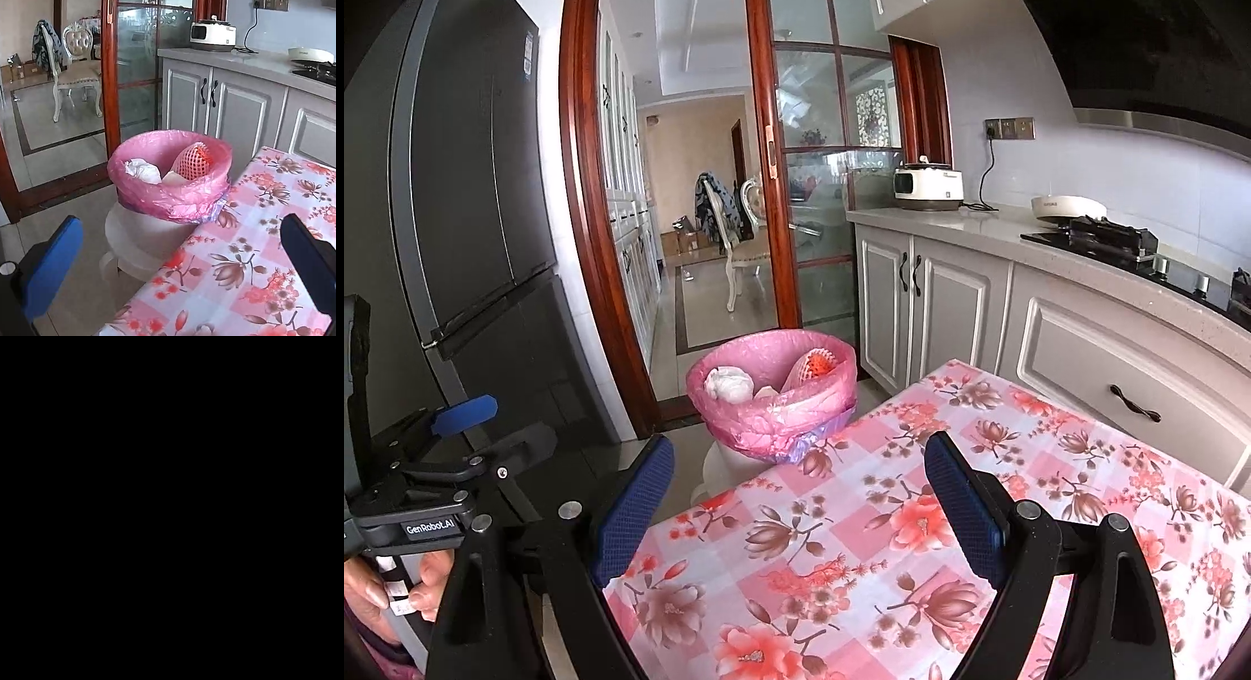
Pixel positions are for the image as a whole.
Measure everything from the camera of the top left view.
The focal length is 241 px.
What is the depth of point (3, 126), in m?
2.177
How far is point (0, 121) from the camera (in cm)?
202.7
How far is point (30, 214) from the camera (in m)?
1.150
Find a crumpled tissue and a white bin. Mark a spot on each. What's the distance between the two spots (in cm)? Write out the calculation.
Crumpled tissue: pixel (142, 170), depth ≈ 44.7 cm
White bin: pixel (144, 237), depth ≈ 47.9 cm
Offset across the image ≈ 14.6 cm
Depth offset = 47.9 - 44.7 = 3.2 cm
Straight-line distance = √(offset across the image² + depth offset²) = √(14.6² + 3.2²) = 14.9 cm
